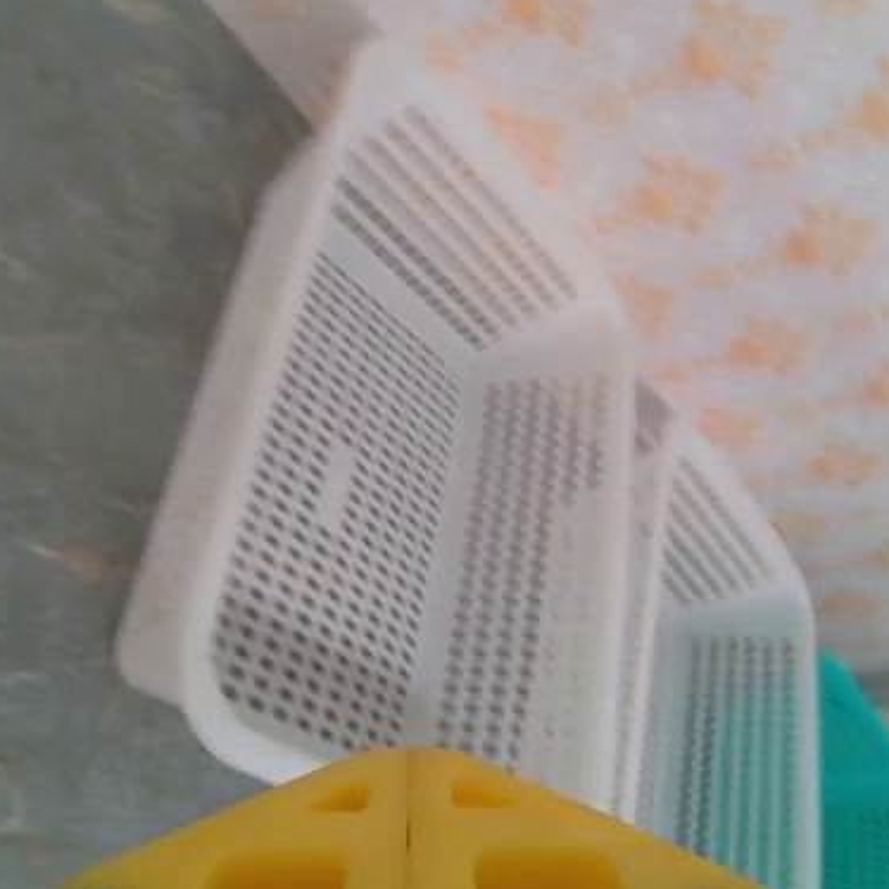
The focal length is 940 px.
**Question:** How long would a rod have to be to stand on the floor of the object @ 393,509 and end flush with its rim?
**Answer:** around 9.9 centimetres

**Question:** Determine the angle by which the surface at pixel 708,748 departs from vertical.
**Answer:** around 13 degrees

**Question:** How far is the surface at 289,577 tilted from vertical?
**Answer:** around 89 degrees

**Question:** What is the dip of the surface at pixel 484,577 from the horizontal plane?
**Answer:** around 76 degrees

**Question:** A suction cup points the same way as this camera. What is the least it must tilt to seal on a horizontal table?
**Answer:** around 54 degrees

